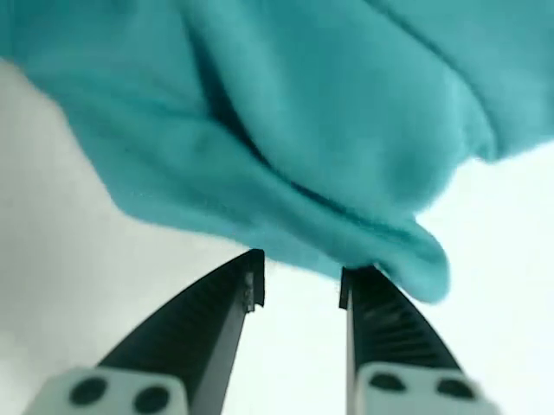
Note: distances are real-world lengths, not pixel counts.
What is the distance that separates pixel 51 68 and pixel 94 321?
0.097 meters

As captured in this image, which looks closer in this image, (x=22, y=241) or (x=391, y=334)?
(x=391, y=334)

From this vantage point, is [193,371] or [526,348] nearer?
[193,371]

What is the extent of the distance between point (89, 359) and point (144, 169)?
0.314 ft

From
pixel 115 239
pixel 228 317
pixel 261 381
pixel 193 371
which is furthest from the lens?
pixel 261 381

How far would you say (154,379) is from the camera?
73 millimetres

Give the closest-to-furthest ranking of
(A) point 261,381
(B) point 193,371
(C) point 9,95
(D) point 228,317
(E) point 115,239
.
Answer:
(B) point 193,371, (D) point 228,317, (C) point 9,95, (E) point 115,239, (A) point 261,381

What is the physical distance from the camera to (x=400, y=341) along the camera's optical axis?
0.290 feet

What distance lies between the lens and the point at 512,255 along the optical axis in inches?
5.53

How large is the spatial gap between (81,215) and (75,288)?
3.2 centimetres

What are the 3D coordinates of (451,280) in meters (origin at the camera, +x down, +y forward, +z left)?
(0.027, 0.145, -0.061)

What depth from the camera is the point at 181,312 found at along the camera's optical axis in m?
0.099

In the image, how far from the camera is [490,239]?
138mm

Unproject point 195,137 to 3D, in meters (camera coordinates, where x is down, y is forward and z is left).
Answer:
(-0.021, 0.115, 0.027)

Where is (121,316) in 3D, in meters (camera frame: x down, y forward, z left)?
(0.043, 0.156, 0.065)

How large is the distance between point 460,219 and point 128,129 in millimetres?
112

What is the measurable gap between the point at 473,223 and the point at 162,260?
0.367 feet

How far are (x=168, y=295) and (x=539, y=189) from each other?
0.137 meters

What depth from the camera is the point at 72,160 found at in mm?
130

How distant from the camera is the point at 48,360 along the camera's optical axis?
16.8 cm

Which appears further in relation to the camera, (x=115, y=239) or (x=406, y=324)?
(x=115, y=239)

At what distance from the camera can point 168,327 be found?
0.307 feet

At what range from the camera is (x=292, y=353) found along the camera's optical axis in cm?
16.2
